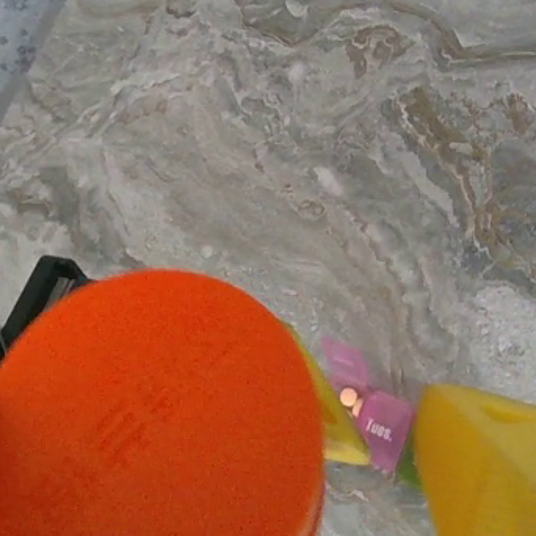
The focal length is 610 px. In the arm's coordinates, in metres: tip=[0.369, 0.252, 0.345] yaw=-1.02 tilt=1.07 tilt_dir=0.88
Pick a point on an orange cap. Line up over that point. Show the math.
Orange cap: at (149, 430)
Where the gripper would land: (201, 418)
Offset right in the picture ≈ 0.000 m
Offset up in the picture ≈ -0.004 m
Picture right, in the arm's axes = (cos(yaw), sin(yaw)) = (cos(-1.02), sin(-1.02)) = (0.523, -0.852)
Picture up, in the arm's axes = (-sin(yaw), cos(yaw)) = (0.852, 0.523)
Move = offset right × picture right + offset up × picture up = 0.000 × (0.523, -0.852) + (-0.004) × (0.852, 0.523) = (-0.003, -0.002) m
New position = tip + move = (0.369, 0.252) + (-0.003, -0.002) = (0.366, 0.250) m
Length of the move = √((-0.003)² + (-0.002)²) = 0.004 m
Lined up already (within 0.02 m)? 0.004 < 0.02, so yes
